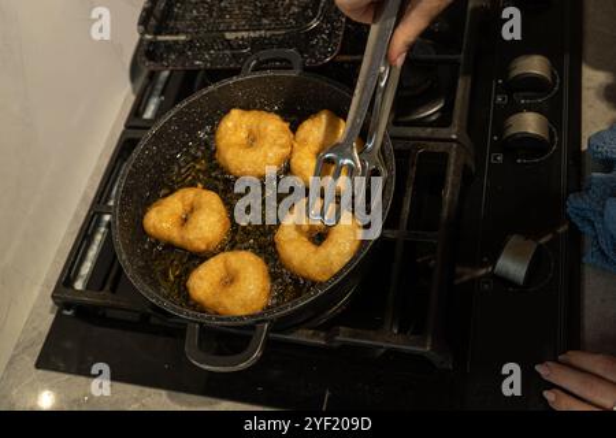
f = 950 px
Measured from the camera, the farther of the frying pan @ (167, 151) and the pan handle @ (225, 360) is the frying pan.
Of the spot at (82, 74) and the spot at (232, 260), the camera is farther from the spot at (82, 74).
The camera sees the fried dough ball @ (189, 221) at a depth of 100.0 centimetres.
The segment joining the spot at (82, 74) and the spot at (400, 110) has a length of 38.3 centimetres.
